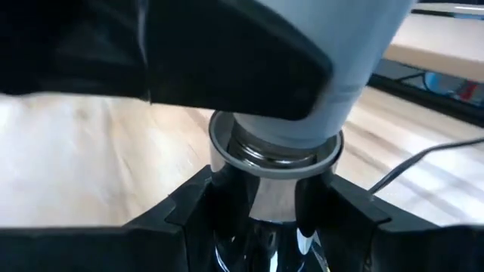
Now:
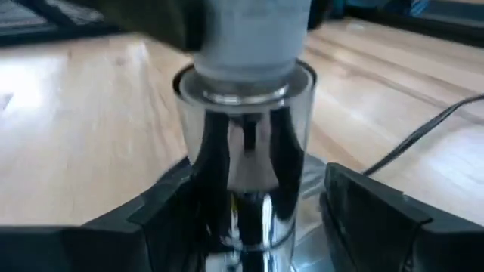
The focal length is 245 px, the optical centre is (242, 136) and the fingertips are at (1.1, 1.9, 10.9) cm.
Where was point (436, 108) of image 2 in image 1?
[366, 163]
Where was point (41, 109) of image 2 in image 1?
out of view
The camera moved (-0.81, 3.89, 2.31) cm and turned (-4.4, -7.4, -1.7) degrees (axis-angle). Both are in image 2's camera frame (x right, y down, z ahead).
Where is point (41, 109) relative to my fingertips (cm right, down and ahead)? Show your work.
In image 1: out of view, so can't triangulate
Depth by eye ≈ 23.3 cm
Right of the camera ≈ -19.4 cm
Down from the camera ≈ -2.7 cm
From the fingertips = (right, down, depth) - fingertips = (-19.4, -2.7, 23.3) - (1.1, 1.9, 10.9) = (-20.5, -4.6, 12.4) cm
Between the fingers? no
